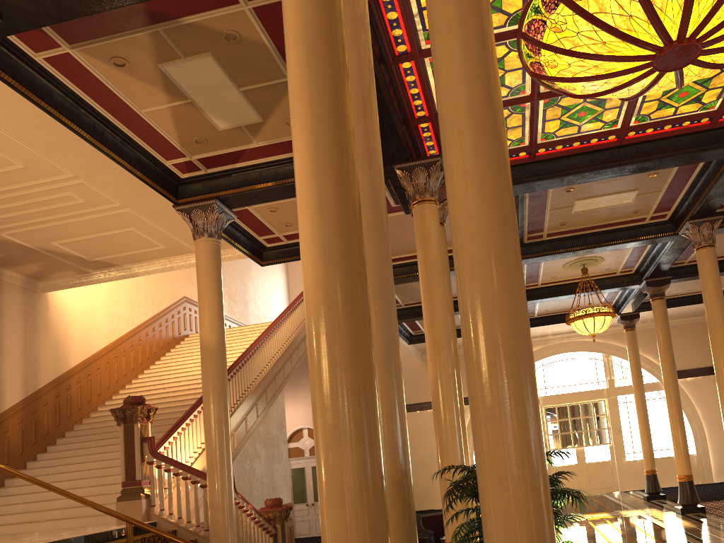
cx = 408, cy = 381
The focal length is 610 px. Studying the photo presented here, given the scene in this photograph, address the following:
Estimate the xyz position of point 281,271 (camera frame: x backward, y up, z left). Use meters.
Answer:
(-26.23, 4.69, 5.56)

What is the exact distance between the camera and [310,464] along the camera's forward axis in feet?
63.7

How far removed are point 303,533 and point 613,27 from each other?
650 inches

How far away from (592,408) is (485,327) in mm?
22016

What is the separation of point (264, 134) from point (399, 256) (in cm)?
531

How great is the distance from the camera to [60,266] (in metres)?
11.6

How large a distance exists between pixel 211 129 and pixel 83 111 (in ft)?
4.50

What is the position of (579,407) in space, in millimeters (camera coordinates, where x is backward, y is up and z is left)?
(-24021, -1038, -6619)

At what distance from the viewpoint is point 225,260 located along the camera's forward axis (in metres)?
11.8

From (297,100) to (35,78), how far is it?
443 cm

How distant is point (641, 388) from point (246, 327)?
12.2m

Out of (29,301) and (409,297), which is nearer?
(29,301)

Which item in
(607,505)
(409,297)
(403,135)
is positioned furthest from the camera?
(607,505)

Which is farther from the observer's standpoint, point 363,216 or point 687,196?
point 687,196

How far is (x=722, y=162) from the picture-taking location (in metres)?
9.54

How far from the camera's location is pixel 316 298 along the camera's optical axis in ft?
10.5

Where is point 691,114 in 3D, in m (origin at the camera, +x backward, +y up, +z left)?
(-8.33, 3.61, -3.75)

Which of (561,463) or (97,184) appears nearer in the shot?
(97,184)

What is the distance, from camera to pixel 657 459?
76.2 feet

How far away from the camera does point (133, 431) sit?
28.1 feet

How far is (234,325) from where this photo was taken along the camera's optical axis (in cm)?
2099

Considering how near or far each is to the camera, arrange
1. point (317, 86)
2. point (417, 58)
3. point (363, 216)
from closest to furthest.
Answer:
point (317, 86), point (363, 216), point (417, 58)

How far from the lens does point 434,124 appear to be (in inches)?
305
